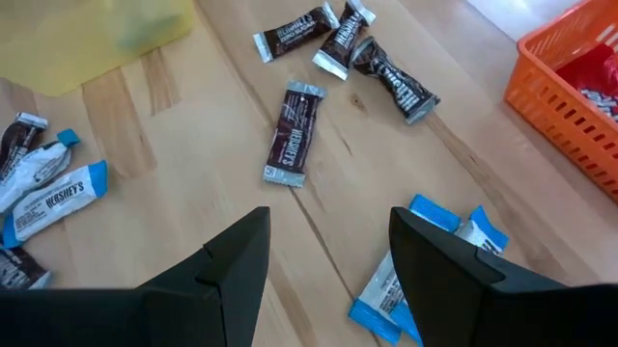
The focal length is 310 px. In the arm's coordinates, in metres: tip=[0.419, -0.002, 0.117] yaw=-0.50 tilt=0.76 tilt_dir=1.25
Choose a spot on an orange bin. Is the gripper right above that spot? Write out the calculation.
Orange bin: pixel (558, 111)
Where the gripper would land: (350, 261)
Gap right in the image ≈ 0.142 m
Gap up in the image ≈ 0.091 m
Image right, in the arm's axes = (cos(yaw), sin(yaw)) = (cos(-0.50), sin(-0.50)) = (0.878, -0.479)
Image up, in the arm's axes = (-sin(yaw), cos(yaw)) = (0.479, 0.878)
Move = gap right × image right + gap up × image up = 0.142 × (0.878, -0.479) + 0.091 × (0.479, 0.878) = (0.168, 0.012) m
Goal = tip + move = (0.419, -0.002) + (0.168, 0.012) = (0.587, 0.010) m
Length of the move = √(0.168² + 0.012²) = 0.168 m
Lined up (within 0.02 m)? 0.168 ≥ 0.02, so no
